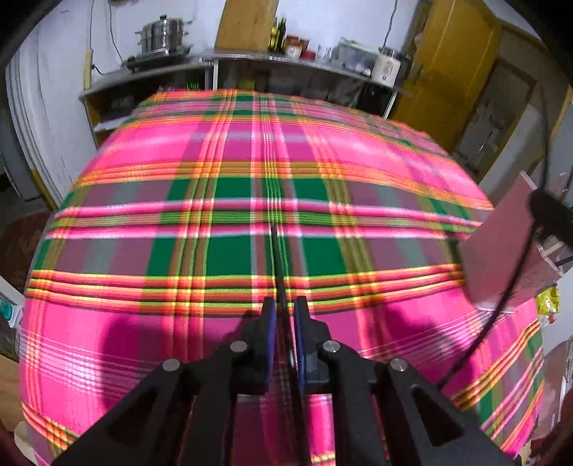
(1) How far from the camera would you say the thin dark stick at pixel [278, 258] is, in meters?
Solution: Approximately 0.169 meters
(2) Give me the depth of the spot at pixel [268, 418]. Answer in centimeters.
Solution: Approximately 10.5 centimeters
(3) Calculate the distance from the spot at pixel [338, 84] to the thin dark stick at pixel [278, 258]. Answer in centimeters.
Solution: Approximately 148.7 centimeters
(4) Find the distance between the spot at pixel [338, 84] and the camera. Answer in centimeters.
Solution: Approximately 112.7 centimeters
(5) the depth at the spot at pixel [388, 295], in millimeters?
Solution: Approximately 167 millimeters
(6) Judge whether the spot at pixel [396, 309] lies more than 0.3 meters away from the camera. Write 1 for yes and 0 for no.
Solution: 0
